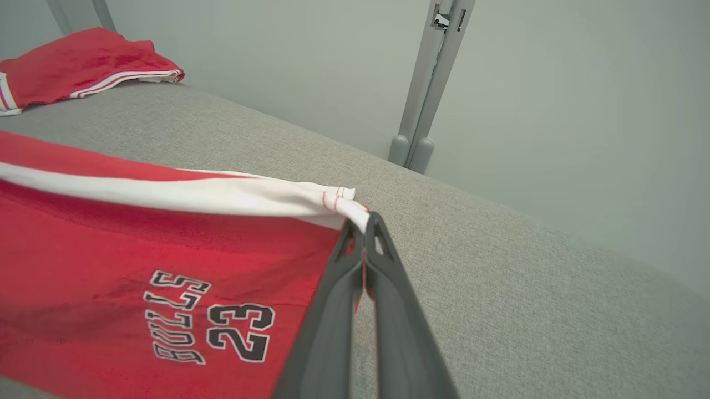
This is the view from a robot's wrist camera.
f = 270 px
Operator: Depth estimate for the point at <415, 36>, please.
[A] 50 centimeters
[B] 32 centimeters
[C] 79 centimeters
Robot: A
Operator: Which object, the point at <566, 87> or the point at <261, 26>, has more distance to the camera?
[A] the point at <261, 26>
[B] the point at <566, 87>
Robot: A
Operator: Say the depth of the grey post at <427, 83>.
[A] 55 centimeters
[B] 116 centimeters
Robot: A
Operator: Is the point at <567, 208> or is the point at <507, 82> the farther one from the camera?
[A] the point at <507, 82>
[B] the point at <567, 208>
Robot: B
